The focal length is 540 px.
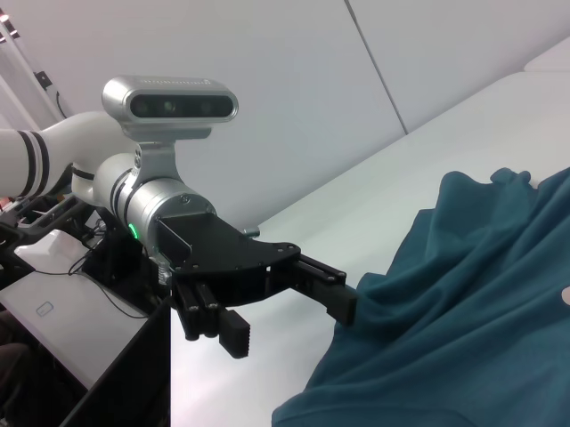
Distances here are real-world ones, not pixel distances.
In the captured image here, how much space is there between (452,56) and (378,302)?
504 millimetres

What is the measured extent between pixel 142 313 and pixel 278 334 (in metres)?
1.436

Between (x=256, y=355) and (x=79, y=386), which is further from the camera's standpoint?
(x=79, y=386)

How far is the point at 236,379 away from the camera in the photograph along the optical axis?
1.537 feet

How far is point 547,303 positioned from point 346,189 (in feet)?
1.394

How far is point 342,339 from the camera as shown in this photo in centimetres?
41.5

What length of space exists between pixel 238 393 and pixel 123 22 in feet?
1.676

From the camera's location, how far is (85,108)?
0.726 m

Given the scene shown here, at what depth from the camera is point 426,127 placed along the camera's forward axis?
80.0 centimetres

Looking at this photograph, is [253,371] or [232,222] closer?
[253,371]

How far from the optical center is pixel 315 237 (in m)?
0.659

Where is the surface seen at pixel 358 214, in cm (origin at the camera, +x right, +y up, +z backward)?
(8.2, 0.2, -64.9)

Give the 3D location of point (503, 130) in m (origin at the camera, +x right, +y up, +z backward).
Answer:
(0.251, 0.101, -0.640)

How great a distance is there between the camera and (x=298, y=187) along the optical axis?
820 millimetres

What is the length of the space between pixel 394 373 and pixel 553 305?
0.109 metres

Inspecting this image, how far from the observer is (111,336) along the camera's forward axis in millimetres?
1787

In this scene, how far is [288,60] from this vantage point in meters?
0.764

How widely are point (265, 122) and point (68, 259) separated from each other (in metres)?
1.238

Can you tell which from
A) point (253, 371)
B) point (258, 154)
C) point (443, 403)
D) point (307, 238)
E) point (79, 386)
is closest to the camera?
point (443, 403)

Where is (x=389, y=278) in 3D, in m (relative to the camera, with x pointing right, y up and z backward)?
(0.082, -0.052, -0.448)

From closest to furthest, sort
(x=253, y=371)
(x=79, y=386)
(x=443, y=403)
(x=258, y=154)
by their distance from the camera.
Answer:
(x=443, y=403) → (x=253, y=371) → (x=258, y=154) → (x=79, y=386)

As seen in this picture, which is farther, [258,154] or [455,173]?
[258,154]

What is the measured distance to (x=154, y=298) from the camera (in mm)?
1866
